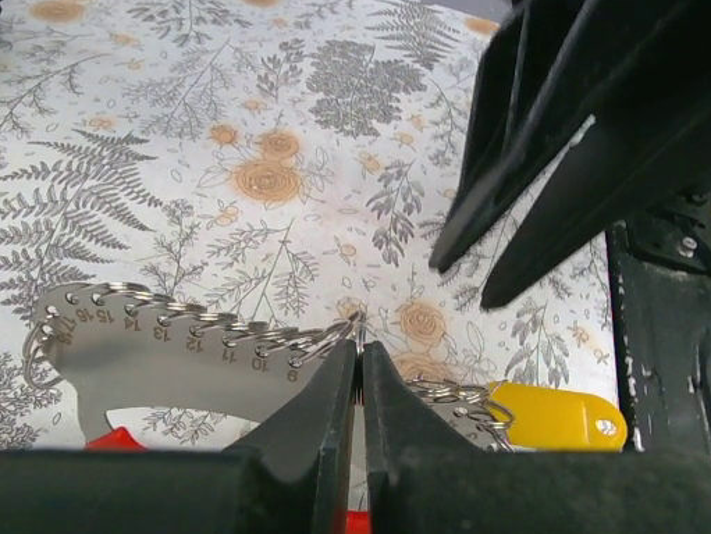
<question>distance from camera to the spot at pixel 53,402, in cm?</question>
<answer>~23.6 cm</answer>
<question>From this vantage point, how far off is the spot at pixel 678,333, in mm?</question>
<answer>~325 mm</answer>
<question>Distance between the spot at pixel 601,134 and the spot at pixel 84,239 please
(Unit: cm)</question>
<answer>~26.4 cm</answer>
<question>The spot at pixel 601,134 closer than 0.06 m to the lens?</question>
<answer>No</answer>
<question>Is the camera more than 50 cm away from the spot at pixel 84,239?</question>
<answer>No</answer>
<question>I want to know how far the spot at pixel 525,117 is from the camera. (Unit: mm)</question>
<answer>~146 mm</answer>
